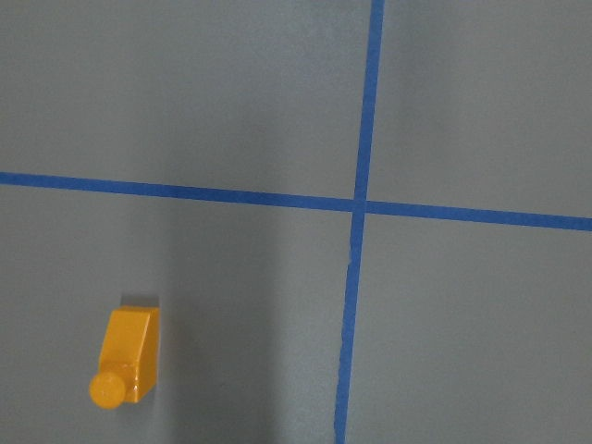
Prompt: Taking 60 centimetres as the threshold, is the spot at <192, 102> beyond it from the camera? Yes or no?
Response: no

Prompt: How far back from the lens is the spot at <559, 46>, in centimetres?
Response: 32.3 centimetres

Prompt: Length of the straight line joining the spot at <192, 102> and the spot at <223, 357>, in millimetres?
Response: 207 millimetres

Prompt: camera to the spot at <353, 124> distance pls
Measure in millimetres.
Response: 334 millimetres

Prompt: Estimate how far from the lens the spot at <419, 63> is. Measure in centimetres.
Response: 32.9 centimetres

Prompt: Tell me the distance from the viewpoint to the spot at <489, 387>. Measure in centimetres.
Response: 33.7 centimetres

